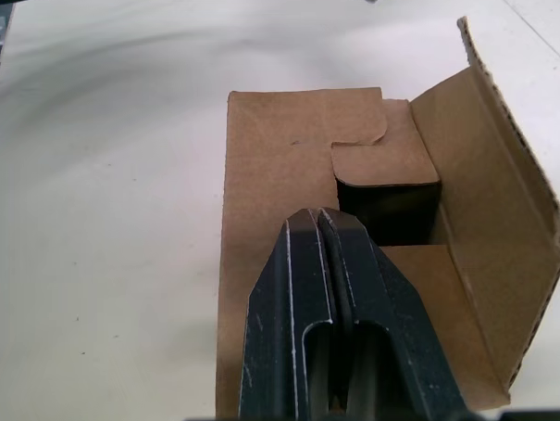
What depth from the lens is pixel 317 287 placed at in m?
0.06

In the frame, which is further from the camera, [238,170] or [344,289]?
[238,170]

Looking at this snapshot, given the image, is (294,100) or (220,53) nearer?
(294,100)

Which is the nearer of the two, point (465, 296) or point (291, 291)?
point (291, 291)

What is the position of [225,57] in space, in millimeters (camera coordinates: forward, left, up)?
(273, 41, 115)

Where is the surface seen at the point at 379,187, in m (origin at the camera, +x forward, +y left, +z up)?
(0.116, -0.032, 0.007)

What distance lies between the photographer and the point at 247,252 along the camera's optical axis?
103 millimetres

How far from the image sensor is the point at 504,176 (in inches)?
3.23

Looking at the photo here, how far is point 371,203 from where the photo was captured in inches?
4.76

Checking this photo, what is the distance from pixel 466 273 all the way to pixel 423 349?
4.9 centimetres

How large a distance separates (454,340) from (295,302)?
55 mm

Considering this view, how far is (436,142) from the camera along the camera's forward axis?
117mm

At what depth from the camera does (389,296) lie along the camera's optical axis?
0.207 ft

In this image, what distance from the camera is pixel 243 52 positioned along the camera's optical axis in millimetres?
278

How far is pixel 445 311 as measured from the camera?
0.315ft

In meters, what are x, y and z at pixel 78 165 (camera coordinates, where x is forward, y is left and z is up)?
(0.219, 0.122, 0.027)

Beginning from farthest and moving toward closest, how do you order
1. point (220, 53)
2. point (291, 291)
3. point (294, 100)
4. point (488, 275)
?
point (220, 53)
point (294, 100)
point (488, 275)
point (291, 291)

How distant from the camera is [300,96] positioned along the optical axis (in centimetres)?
13.4

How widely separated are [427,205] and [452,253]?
2.0cm

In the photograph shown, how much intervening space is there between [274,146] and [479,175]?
6.3 cm

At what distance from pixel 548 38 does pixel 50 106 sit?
39.5cm

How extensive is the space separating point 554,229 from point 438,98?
2.58 inches

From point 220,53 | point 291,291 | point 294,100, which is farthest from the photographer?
point 220,53
